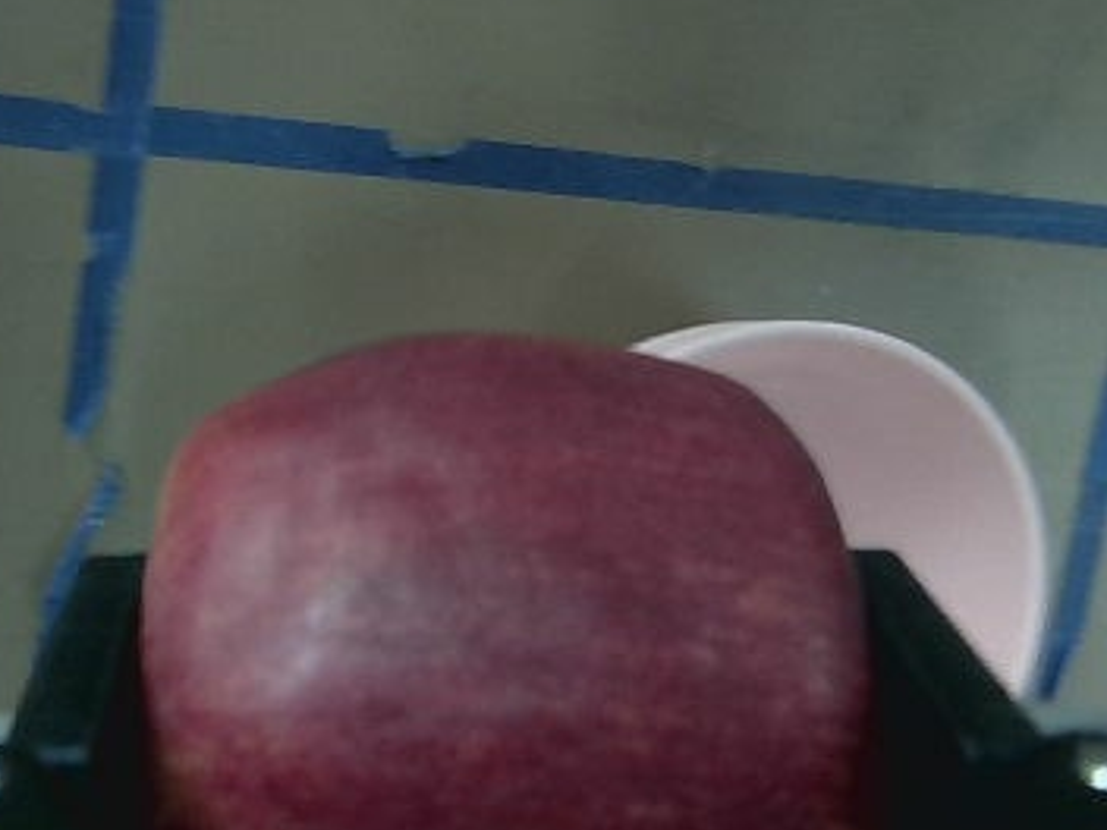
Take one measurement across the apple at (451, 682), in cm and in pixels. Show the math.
True size ~ 6.3 cm
Edge pixels: (146, 682), (866, 682)
Apparent size = 866 - 146 = 720 px
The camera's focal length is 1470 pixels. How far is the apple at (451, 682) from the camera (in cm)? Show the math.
Distance = focal length * true size / apparent size = 1470 * 6.3 / 720 = 12.9 cm
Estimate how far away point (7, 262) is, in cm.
29.2
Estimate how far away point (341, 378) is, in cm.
14.8
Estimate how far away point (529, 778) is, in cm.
11.8
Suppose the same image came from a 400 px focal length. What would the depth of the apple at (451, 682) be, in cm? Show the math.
Distance = focal length * true size / apparent size = 400 * 6.3 / 720 = 3.5 cm
